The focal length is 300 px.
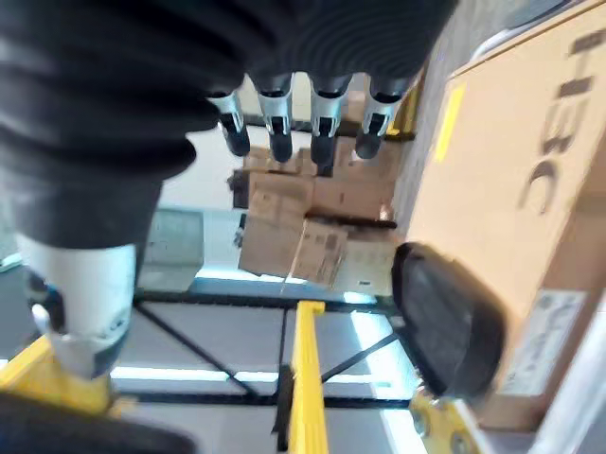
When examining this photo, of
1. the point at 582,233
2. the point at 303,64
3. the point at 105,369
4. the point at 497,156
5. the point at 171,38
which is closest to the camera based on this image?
the point at 171,38

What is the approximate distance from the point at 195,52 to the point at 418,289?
467 millimetres

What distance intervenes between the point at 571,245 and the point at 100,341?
349mm

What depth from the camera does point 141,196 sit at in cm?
6.9

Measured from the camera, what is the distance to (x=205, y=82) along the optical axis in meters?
0.062

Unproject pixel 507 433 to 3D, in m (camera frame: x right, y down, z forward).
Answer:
(0.235, 0.205, 0.317)

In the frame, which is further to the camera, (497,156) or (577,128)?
(497,156)

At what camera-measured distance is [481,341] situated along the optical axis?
312 mm

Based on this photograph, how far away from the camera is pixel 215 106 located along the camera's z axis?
7.5 cm

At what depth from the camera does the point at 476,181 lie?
0.391m

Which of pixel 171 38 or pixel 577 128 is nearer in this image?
pixel 171 38

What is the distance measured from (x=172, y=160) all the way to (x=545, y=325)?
354 mm

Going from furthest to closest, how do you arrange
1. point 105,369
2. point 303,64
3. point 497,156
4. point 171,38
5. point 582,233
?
point 497,156 > point 582,233 > point 105,369 > point 303,64 > point 171,38

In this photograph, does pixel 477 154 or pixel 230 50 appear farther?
pixel 477 154

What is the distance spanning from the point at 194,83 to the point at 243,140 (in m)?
0.131

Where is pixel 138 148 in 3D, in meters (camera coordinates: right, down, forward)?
(-0.031, -0.019, 0.062)

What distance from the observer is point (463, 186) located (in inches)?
16.58

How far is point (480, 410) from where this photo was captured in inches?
12.65

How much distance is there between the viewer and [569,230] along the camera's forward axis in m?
0.257

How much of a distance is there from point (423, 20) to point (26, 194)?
9.6cm

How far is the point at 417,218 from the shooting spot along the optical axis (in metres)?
0.566

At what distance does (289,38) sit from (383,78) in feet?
0.114

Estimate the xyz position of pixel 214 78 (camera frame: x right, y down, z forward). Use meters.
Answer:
(-0.015, -0.034, 0.063)
